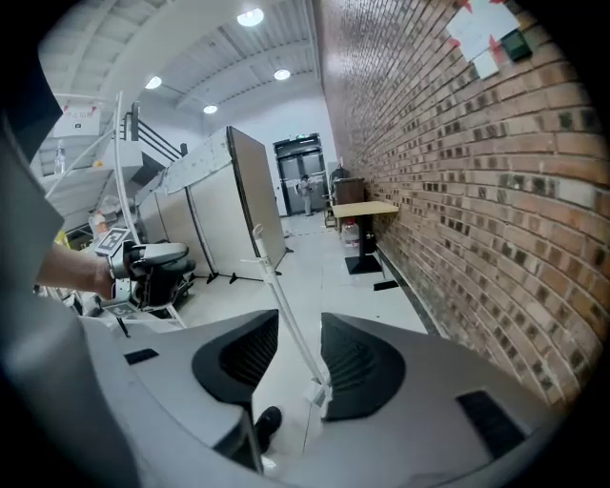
Guess how far the spot at pixel 350,211 is from the lens. I need it in m. Roughly is fine. Number only.
Answer: 1.3
how far is it the spot at pixel 183,287 to the spot at pixel 304,183
I need it in m. Roughly is fine. Number only.
Answer: 5.0
Distance of the spot at pixel 350,211 relative to the spot at pixel 310,335? I need it in m. Roughly is fine. Number only.
Answer: 1.1
Give the depth of the spot at pixel 183,287 relative to the camera. I need it in m. Roughly is fine. Number only.
Answer: 1.5
